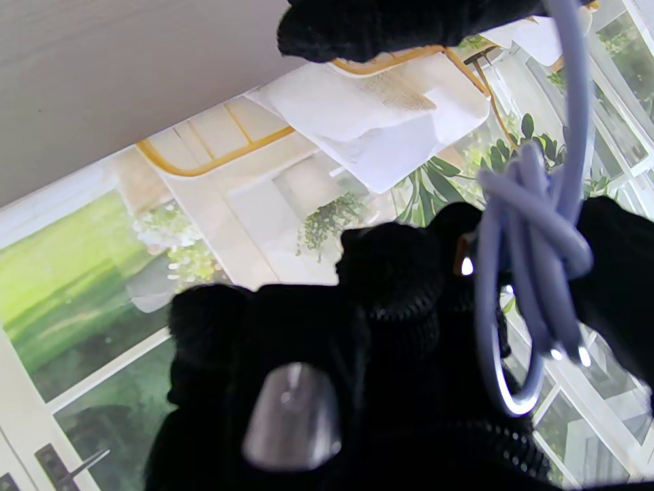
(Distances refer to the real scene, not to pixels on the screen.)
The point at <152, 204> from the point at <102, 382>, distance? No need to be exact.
20 cm
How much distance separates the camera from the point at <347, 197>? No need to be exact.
53 cm
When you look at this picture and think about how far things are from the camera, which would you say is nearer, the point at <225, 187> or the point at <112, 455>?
The point at <112, 455>
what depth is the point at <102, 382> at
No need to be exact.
41 cm
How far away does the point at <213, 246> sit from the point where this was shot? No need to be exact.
46 cm
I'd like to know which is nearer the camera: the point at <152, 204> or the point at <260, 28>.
The point at <260, 28>
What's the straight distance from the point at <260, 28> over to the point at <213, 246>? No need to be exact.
25 cm
